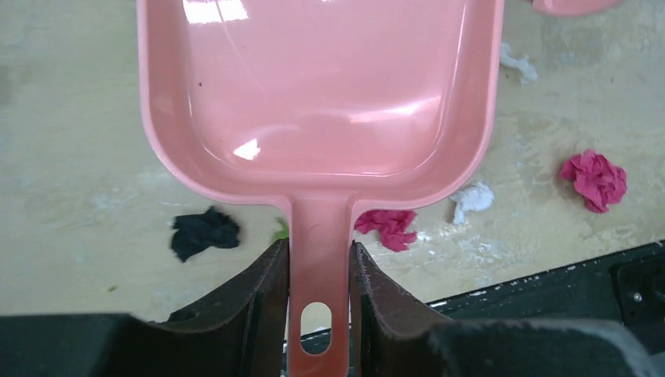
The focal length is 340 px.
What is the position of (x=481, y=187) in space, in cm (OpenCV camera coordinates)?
(15.1, -0.4, 35.3)

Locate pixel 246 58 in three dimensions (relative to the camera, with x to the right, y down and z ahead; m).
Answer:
(-0.040, -0.058, 0.146)

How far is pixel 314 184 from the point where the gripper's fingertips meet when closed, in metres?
0.028

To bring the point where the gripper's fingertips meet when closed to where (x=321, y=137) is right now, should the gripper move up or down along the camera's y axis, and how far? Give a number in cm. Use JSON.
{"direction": "up", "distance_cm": 4.9}

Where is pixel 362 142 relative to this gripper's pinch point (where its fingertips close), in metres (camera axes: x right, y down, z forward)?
(0.020, -0.047, 0.010)

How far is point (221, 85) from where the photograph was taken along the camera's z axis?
0.149 m

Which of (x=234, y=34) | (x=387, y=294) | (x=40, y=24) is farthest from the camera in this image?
(x=40, y=24)

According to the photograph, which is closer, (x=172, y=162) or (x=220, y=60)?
(x=172, y=162)

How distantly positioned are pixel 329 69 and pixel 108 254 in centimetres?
30.0

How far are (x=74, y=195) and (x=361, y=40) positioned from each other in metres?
0.318

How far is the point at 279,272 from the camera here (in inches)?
4.41

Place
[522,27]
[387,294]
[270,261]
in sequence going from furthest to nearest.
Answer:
1. [522,27]
2. [270,261]
3. [387,294]

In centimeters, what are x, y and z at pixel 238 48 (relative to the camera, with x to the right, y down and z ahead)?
(-4.3, -6.2, 14.5)

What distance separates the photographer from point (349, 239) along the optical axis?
134 millimetres

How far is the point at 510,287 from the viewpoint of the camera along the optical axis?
36.7cm

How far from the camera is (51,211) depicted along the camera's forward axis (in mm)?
314

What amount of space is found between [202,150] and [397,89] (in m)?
0.091

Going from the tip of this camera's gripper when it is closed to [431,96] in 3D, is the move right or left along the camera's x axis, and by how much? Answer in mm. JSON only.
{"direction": "right", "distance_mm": 51}

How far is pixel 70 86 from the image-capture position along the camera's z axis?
0.311 metres

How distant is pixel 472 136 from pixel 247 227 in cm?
25.0

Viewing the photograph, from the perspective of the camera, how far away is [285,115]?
0.504 ft

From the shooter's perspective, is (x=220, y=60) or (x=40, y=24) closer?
(x=220, y=60)

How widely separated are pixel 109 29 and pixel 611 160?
54.1 cm

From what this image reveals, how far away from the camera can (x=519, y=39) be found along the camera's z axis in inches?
14.09

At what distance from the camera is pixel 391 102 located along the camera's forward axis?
0.154 metres

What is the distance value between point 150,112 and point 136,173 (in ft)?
0.765

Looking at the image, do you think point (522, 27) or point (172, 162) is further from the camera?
point (522, 27)
